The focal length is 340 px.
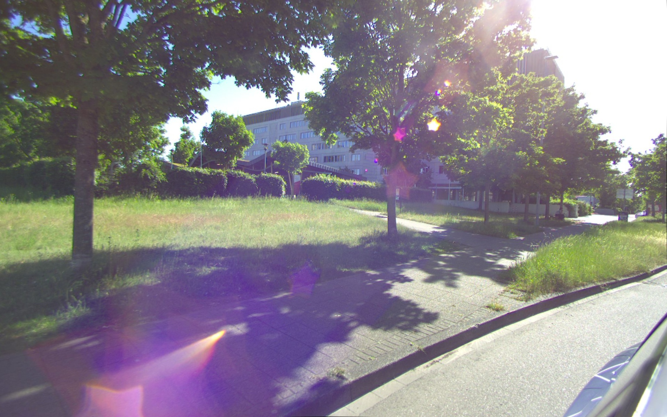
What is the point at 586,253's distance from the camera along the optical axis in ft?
25.2

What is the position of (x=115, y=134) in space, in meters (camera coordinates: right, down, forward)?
(-12.28, -3.87, 19.86)

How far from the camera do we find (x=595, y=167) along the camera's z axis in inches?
1010

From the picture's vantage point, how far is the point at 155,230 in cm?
1019

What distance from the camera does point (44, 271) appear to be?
502 centimetres

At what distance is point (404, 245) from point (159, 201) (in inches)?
569

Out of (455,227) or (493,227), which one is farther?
(455,227)

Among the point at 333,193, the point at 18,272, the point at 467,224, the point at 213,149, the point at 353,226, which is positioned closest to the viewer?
the point at 18,272

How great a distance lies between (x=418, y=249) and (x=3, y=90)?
8688 millimetres

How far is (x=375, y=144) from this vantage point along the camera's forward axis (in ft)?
33.9

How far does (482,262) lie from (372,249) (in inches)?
99.0

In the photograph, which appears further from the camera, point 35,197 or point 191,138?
point 191,138

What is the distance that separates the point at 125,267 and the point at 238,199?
17.0 metres

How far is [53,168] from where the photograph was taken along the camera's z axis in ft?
56.3

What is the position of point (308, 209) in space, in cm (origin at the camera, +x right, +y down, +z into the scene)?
(-118, 24, 1979)

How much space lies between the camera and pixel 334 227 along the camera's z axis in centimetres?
1334

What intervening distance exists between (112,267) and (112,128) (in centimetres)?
1876

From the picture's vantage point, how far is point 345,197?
107 ft

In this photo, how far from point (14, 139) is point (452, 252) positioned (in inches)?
1908

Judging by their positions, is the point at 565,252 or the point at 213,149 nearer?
the point at 565,252

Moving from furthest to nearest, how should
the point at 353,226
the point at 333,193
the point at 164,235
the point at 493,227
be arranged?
the point at 333,193, the point at 493,227, the point at 353,226, the point at 164,235

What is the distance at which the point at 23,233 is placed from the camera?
731cm

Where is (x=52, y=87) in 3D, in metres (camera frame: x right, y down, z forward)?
(-3.36, -1.37, 4.19)
